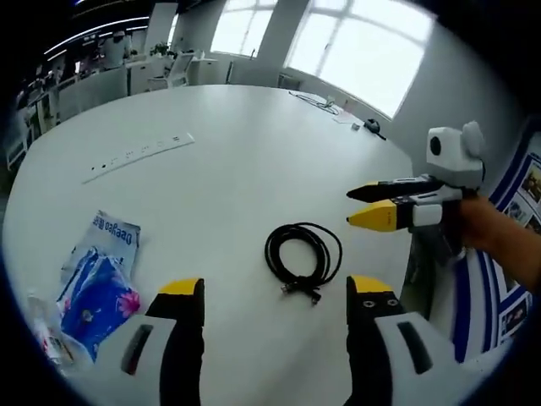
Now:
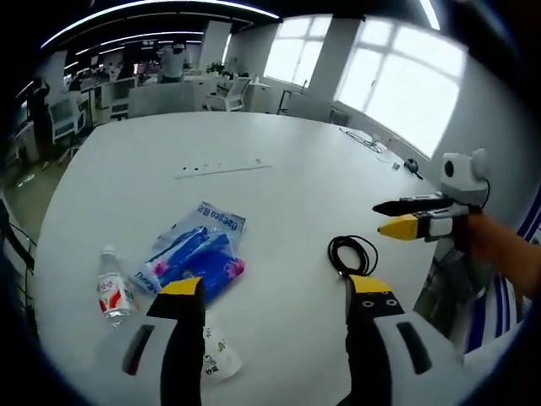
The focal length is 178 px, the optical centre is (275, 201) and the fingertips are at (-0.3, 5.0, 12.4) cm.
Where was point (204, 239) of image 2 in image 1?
[94, 266]
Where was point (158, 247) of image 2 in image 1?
[64, 280]
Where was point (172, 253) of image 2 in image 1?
[73, 287]
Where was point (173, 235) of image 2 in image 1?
[74, 262]
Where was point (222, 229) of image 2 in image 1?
[113, 247]
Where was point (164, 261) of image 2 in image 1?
[69, 299]
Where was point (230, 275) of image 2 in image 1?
[124, 313]
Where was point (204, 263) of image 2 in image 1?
[97, 299]
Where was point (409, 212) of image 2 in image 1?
[387, 197]
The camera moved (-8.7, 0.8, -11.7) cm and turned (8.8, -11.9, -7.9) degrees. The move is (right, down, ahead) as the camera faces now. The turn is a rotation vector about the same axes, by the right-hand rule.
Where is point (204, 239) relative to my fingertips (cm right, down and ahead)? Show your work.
In image 1: (94, 266)
Lens distortion: too large to triangulate
Depth ≈ 26.7 cm
Right of the camera ≈ -11.5 cm
Down from the camera ≈ 6.2 cm
From the fingertips = (right, down, depth) - fingertips = (-11.5, 6.2, 26.7) - (-0.3, 5.0, 12.4) = (-11.2, 1.2, 14.3) cm
Is that point where the fingertips would close? no
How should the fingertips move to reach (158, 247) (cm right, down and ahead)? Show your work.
In image 1: (64, 280)
Lens distortion: too large to triangulate
Depth ≈ 24.4 cm
Right of the camera ≈ -19.5 cm
Down from the camera ≈ 7.7 cm
From the fingertips = (right, down, depth) - fingertips = (-19.5, 7.7, 24.4) - (-0.3, 5.0, 12.4) = (-19.2, 2.7, 12.0) cm
Is that point where the fingertips would close? no
